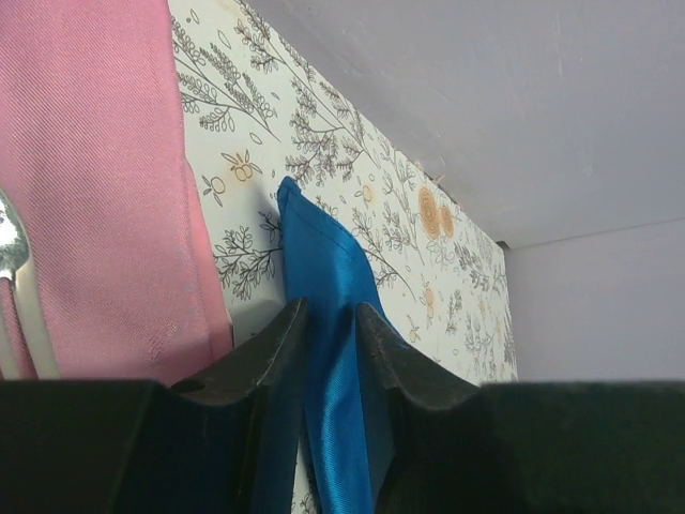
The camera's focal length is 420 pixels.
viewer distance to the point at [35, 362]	8 cm
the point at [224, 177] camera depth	14 cm
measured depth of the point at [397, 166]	28 cm
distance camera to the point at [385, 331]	11 cm
